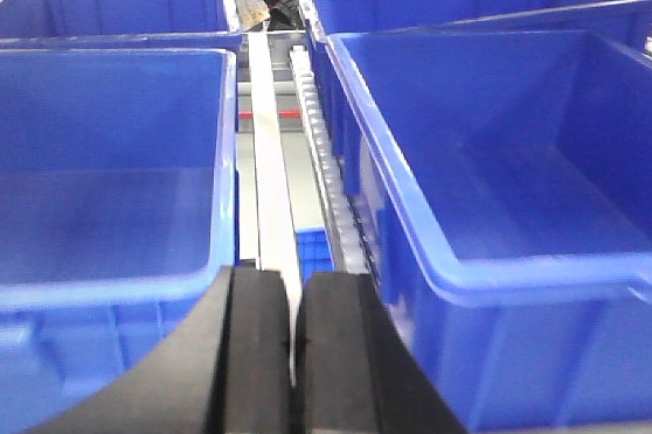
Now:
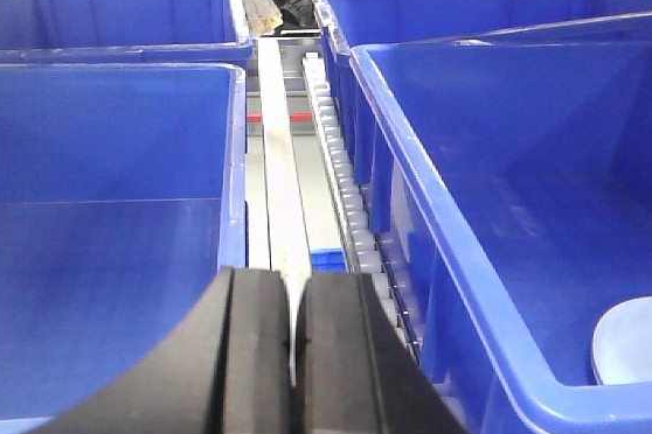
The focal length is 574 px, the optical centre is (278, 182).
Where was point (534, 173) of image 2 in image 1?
[491, 146]
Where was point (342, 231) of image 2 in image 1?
[322, 196]
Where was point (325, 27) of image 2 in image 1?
[307, 19]
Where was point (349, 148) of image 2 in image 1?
[328, 127]
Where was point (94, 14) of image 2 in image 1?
[98, 10]
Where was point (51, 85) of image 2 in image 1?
[68, 68]
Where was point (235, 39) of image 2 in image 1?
[227, 28]
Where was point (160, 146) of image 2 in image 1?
[162, 121]
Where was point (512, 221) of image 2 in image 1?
[468, 186]
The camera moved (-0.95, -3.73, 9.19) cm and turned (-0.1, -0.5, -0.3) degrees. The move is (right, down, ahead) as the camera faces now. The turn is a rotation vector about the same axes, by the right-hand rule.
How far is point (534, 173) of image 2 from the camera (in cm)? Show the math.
Same point in image 1: (491, 146)
Lens distortion: small
With the camera's turn undone = (491, 146) rotated by (0.1, 0.5, 0.3) degrees = (497, 146)
Parallax in x = 497 - 534 = -37 px
Pixels from centre = 497 - 278 = 219 px
Depth = (focal length * move right - pixels from centre * move ahead) / parallax = (574 * (-0.95) - 219 * 9.19) / (-37) = (-545.3 - 2012.61) / (-37) = -2557.91 / (-37) = 69.1 cm
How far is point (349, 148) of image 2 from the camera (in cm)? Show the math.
Same point in image 1: (328, 127)
Lens distortion: small
With the camera's turn undone = (328, 127) rotated by (0.1, 0.5, 0.3) degrees = (333, 126)
Parallax in y = 126 - 148 = -22 px
Pixels from centre = 126 - 182 = -56 px
Depth = (focal length * move down - pixels from centre * move ahead) / parallax = (574 * (-3.73) - (-56) * 9.19) / (-22) = (-2141.02 - (-514.64)) / (-22) = -1626.38 / (-22) = 73.9 cm
